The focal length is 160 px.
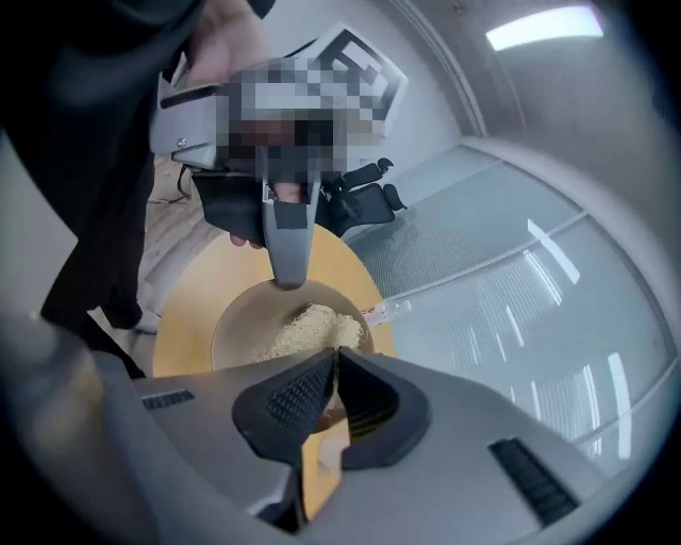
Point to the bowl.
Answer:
[239,325]

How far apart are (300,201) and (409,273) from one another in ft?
4.14

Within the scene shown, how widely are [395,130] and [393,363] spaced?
2983 millimetres

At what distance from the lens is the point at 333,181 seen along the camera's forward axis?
1689 mm

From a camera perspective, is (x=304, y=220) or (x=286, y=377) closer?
(x=286, y=377)

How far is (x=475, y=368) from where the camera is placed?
22.57 inches

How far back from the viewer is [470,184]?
1.30 metres

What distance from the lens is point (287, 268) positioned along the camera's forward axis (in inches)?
4.51

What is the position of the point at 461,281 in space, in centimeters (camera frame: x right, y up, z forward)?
(78.2, -8.3, 89.5)

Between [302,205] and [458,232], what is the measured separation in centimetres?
144.8

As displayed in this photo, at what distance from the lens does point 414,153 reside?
84.12 inches

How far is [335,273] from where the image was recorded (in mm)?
626

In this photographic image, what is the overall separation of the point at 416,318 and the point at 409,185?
1.90 m

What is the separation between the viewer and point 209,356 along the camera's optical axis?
20.6cm

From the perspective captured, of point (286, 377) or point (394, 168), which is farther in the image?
point (394, 168)

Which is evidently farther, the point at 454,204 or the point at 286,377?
the point at 454,204

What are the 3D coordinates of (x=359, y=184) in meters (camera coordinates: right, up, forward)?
(0.230, 1.019, 1.813)

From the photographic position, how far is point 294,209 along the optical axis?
89mm
